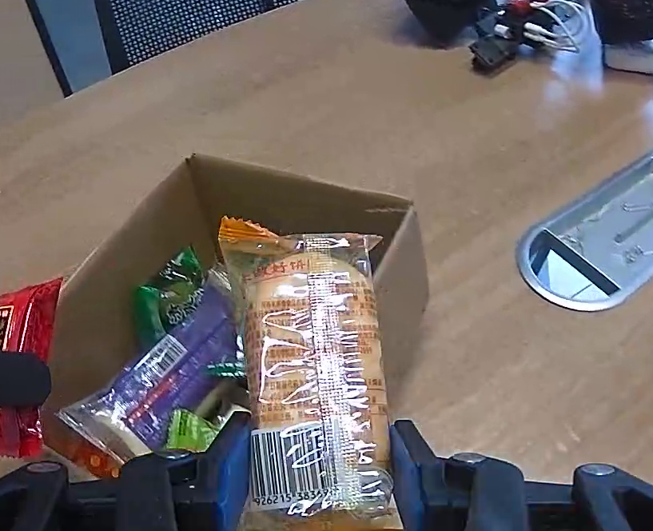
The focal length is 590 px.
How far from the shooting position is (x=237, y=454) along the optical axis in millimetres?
115

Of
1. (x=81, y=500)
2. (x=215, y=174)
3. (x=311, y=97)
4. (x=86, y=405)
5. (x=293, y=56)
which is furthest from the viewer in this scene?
(x=293, y=56)

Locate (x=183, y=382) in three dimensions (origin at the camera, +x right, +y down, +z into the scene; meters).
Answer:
(-0.077, 0.063, 0.313)

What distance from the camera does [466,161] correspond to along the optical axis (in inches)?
19.50

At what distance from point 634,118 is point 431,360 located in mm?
341

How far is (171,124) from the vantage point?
0.608 meters

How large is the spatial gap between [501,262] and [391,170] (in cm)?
13.5

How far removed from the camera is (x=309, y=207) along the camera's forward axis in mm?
350

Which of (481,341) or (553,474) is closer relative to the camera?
(553,474)

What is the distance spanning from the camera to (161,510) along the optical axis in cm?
7.6

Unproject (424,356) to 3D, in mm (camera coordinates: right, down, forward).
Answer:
(61, 56, 366)

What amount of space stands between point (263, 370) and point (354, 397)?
23mm

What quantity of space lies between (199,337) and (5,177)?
41.5 cm

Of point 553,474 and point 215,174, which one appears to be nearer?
point 553,474

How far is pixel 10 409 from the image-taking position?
0.598 ft

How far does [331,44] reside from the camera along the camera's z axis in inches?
27.03

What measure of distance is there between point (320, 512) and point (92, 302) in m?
0.242

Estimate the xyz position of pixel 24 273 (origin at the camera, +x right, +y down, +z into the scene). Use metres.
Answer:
(-0.264, 0.005, 0.476)

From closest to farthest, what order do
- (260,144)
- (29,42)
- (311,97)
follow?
(260,144)
(311,97)
(29,42)

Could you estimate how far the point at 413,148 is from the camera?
1.697 ft

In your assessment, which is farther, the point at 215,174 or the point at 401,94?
the point at 401,94

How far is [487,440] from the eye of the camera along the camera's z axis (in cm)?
32.0

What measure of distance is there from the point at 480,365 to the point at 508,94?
12.67 inches
